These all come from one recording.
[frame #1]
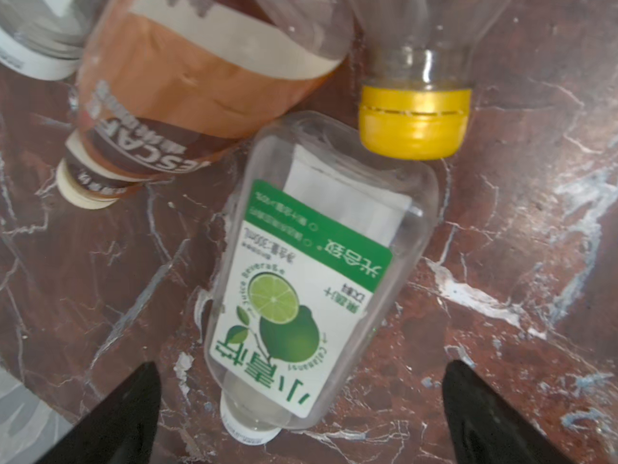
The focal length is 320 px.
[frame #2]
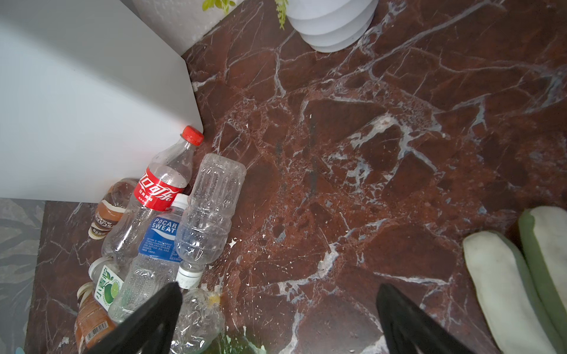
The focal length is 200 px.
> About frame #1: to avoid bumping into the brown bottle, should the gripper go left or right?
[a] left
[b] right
b
